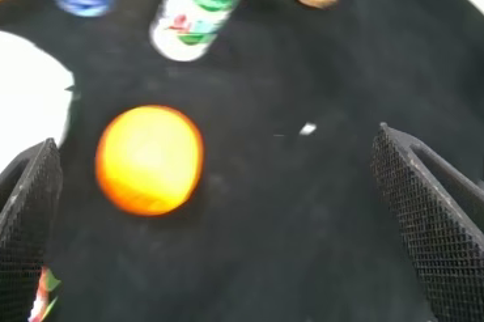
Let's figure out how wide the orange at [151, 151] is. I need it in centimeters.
7.2 cm
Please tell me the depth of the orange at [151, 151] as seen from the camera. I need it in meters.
0.275 m
